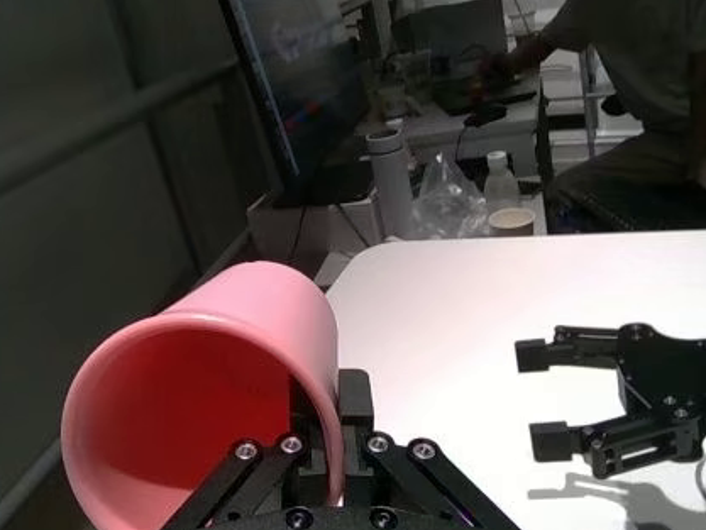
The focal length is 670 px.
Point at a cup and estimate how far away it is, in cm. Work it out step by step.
Position in the image: (512, 220)
Edge pixels: (488, 221), (534, 221)
Apparent size = 534 - 488 = 46 px
Real size ≈ 7.3 cm
Distance from the camera = focal length · real size / apparent size = 670 · 7.3 / 46 = 106.3 cm
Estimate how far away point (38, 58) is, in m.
1.160
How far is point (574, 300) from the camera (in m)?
0.653
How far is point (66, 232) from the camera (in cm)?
117.5
